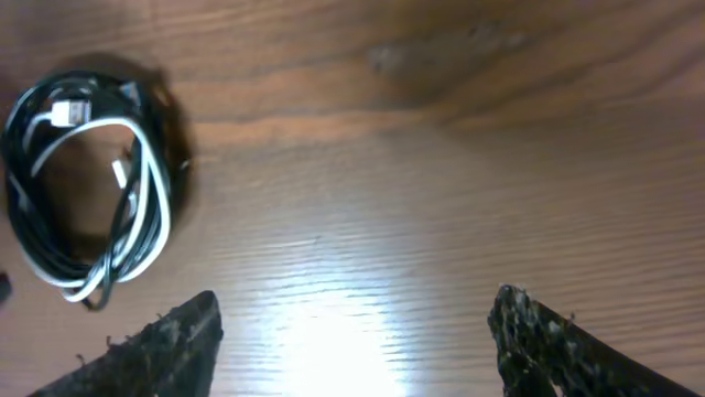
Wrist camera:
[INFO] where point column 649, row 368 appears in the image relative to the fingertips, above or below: below
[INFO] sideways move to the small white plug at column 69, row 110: left by 0.16 meters
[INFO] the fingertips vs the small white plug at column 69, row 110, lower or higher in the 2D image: lower
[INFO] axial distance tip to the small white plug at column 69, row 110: 0.14 meters
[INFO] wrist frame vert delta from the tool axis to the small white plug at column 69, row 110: up by 0.03 meters
